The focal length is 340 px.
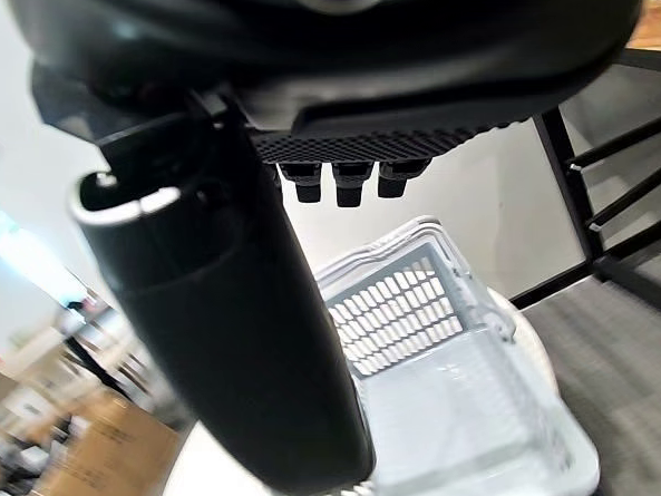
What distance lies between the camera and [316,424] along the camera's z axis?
0.068 m

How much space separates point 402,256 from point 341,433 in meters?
0.371

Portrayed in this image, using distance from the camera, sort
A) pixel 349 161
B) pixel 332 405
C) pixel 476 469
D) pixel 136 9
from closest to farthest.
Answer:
pixel 136 9 → pixel 332 405 → pixel 349 161 → pixel 476 469

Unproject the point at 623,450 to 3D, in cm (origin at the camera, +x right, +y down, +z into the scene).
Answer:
(55.0, 38.1, 61.2)

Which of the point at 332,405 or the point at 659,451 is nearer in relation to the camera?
the point at 332,405

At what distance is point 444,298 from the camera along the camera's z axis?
0.493m

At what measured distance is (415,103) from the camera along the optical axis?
0.180ft

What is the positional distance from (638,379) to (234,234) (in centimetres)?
96.2

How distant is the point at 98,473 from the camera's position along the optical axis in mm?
1139

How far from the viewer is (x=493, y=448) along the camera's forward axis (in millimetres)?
419

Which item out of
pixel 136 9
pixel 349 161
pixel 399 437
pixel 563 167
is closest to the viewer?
pixel 136 9

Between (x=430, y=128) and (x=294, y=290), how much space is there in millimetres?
39

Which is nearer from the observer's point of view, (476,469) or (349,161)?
(349,161)

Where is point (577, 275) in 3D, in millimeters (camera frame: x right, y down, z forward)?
(691, 79, 948)

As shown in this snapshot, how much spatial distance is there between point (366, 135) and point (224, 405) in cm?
5.8

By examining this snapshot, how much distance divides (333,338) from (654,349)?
97.8 cm

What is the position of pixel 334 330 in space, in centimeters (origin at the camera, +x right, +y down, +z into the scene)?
(0.1, 1.9, 7.5)

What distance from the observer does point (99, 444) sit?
1.193 m

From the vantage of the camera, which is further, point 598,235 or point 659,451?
point 598,235

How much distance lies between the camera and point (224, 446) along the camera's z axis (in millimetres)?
62

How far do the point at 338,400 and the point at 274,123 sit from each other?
0.056m

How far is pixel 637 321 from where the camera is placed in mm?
797

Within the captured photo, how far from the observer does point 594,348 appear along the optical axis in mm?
808
